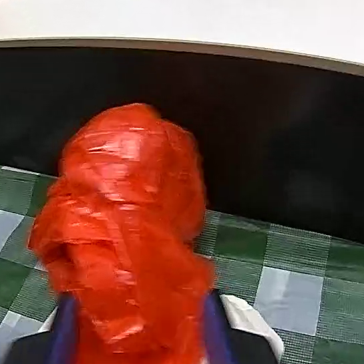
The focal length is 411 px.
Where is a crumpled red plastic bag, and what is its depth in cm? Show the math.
Pixel: (127, 248)
Endpoints: (58, 294), (214, 275)
Size in pixels = √((214 − 58)² + (294 − 275)²) = 157 px
True size ≈ 5.0 cm
Depth = focal length × true size / size in pixels = 411 × 5.0 / 157 = 13.1 cm
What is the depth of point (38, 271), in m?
0.213
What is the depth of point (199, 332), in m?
0.118
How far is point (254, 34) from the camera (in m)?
0.149
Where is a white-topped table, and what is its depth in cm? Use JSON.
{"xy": [207, 21], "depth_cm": 16.3}
